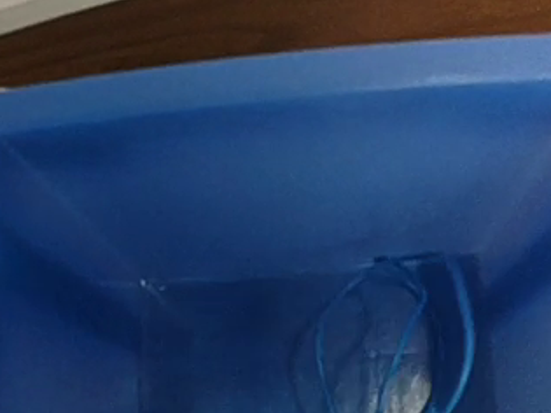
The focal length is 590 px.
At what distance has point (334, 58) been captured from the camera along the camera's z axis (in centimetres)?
11.6

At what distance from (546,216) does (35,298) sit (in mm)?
132

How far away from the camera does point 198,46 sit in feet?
0.870

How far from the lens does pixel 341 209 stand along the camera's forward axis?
0.162 metres

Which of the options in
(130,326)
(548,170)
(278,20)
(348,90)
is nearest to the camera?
(348,90)

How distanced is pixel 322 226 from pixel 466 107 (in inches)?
2.62

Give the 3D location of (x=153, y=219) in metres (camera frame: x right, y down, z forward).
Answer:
(-0.034, 0.004, 0.160)

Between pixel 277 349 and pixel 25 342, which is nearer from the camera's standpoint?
pixel 25 342

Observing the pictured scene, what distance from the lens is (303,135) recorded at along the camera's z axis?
0.126 m

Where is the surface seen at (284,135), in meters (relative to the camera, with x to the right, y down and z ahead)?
(0.002, -0.015, 0.125)

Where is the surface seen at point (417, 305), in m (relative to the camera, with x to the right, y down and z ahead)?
(0.051, 0.035, 0.206)

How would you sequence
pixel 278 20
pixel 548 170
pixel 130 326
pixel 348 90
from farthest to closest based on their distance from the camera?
pixel 278 20 > pixel 130 326 > pixel 548 170 > pixel 348 90

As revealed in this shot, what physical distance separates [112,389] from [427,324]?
11.0cm

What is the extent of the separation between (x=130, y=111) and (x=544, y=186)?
0.348ft

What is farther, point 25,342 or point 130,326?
point 130,326

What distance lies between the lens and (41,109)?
119mm

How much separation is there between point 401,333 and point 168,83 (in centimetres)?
12.9

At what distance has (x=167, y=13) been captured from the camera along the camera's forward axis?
0.276m

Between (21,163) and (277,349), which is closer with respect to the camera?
(21,163)

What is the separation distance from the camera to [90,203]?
147 mm

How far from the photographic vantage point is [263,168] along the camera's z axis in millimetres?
138

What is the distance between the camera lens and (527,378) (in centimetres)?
16.3

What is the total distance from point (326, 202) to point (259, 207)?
0.018 metres
